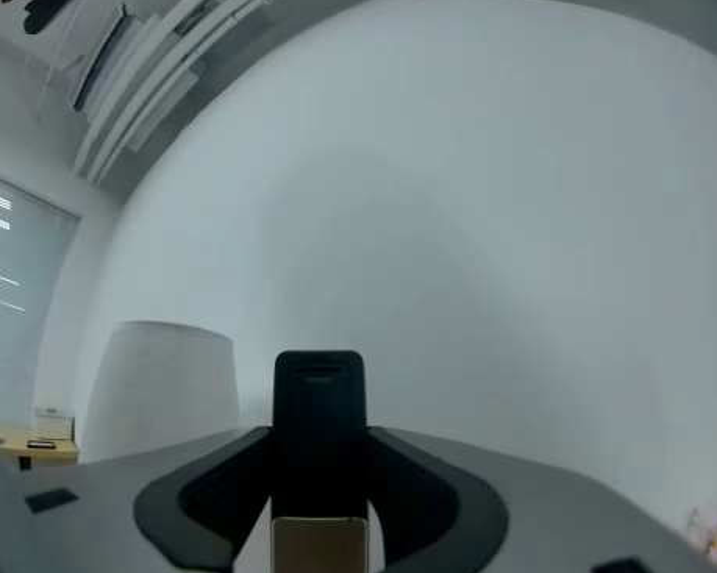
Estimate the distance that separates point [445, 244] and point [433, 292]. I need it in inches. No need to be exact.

2 inches

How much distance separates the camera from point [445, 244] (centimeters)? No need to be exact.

22 centimeters

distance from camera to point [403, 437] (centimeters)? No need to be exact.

9 centimeters

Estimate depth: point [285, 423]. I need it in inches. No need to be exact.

3 inches

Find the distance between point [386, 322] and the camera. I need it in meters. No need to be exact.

0.21 meters

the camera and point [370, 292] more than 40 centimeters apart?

no

